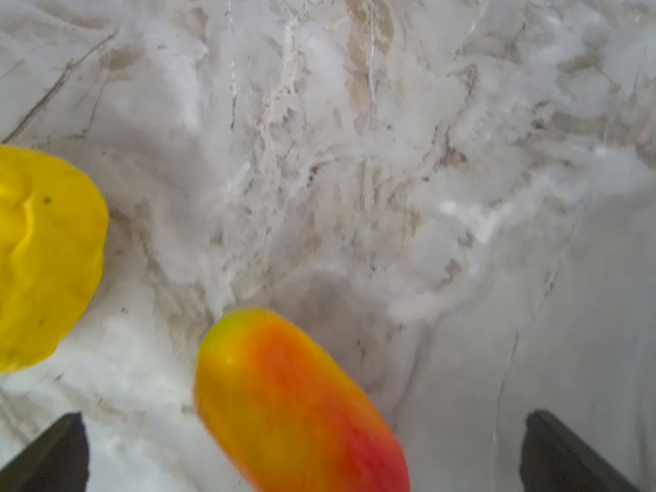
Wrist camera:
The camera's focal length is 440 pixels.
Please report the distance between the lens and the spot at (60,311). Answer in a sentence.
The distance from the camera to the spot at (60,311) is 11.8 cm.
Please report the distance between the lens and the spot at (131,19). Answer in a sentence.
The distance from the camera to the spot at (131,19) is 16.3 cm.
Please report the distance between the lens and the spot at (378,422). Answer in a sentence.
The distance from the camera to the spot at (378,422) is 14.7 cm.
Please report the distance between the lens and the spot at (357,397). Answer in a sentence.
The distance from the camera to the spot at (357,397) is 14.8 cm.
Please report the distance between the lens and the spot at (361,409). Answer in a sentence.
The distance from the camera to the spot at (361,409) is 14.5 cm.
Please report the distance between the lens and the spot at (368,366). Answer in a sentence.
The distance from the camera to the spot at (368,366) is 17.5 cm.
